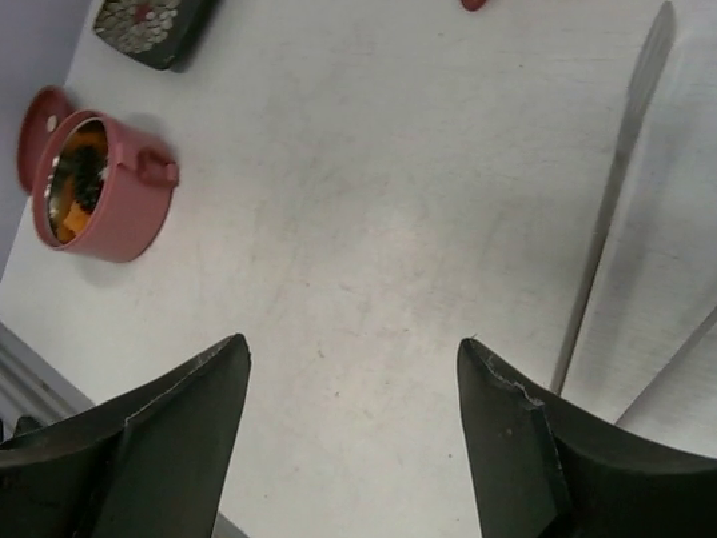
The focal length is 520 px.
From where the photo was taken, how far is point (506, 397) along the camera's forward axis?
0.320 feet

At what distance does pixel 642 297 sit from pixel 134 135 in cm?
46.6

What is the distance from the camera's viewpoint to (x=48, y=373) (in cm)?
62.6

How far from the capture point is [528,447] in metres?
0.084

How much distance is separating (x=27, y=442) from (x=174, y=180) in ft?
1.597

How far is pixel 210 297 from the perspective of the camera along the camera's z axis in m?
0.476

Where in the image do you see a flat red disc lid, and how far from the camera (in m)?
(40, 118), 0.717 m

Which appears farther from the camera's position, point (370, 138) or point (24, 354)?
point (24, 354)

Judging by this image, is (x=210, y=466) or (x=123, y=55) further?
(x=123, y=55)

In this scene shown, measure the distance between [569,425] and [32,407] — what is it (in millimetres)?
701

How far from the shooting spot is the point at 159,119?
1.886ft

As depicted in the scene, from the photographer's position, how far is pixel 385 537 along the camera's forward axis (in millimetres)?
336

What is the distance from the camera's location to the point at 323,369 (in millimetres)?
390

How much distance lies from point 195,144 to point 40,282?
303mm

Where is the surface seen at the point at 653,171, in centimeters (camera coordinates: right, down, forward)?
(16.5, -5.5, 28.9)

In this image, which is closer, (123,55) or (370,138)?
(370,138)

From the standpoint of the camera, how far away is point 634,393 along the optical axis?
0.892 ft

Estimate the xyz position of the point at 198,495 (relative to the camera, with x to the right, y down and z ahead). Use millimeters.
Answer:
(-34, 48, 109)
